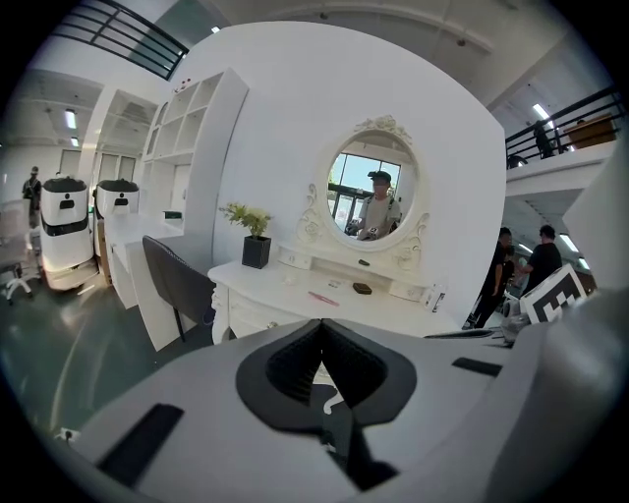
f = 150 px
The pink stick near (322,298) is how far from the camera?
48 centimeters

Who's farther from the camera here, the spot at pixel (385,266) or the spot at pixel (204,301)?
the spot at pixel (385,266)

What's the depth of the spot at pixel (362,280) in this frame?
72 centimeters

distance camera the spot at pixel (304,137)
72 centimeters

does the spot at pixel (301,119) sit closer to the lens than the spot at pixel (322,311) does
Yes or no?
no

